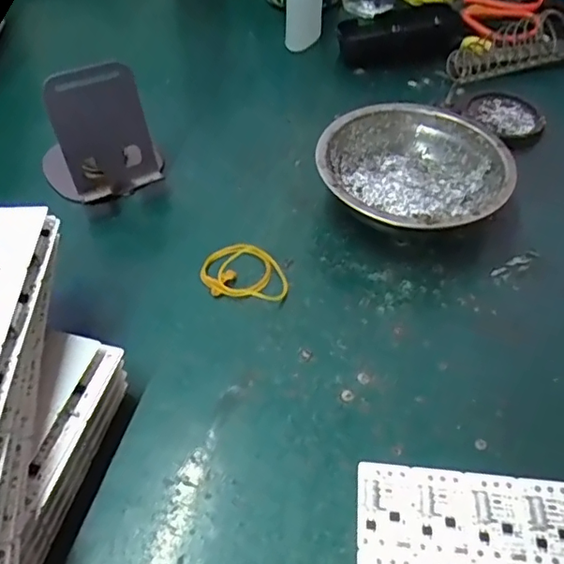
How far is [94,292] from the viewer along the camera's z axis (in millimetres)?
347

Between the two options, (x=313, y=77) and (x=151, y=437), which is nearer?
(x=151, y=437)

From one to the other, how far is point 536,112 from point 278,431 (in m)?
0.327

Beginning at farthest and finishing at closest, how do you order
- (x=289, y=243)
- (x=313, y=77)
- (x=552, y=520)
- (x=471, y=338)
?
(x=313, y=77) > (x=289, y=243) > (x=471, y=338) > (x=552, y=520)

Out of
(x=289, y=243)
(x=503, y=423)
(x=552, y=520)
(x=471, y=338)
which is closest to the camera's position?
(x=552, y=520)

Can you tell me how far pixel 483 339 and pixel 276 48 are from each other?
17.09 inches

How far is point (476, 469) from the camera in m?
0.271

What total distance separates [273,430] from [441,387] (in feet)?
0.314

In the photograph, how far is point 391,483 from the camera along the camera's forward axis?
26.6 cm

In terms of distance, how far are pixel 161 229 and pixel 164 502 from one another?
0.190 metres

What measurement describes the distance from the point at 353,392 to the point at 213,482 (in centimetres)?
8.8

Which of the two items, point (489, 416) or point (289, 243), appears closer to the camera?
point (489, 416)

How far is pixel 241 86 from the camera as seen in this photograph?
0.656 meters

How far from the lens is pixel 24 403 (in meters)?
0.232

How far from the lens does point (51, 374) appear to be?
257 mm

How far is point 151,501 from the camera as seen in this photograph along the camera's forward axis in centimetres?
26.0

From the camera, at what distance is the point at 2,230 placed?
0.257 m

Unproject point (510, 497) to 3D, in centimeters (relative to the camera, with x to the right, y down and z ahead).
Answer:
(10.9, 10.3, 26.2)

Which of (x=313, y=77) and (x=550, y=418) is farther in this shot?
(x=313, y=77)

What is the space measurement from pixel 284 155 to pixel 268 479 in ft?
0.874

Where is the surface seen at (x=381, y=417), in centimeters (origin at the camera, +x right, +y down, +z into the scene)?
(5.3, 7.1, 28.9)

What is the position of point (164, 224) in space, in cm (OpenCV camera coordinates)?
(-8.3, -4.1, 38.7)

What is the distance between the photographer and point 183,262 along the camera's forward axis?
0.367m
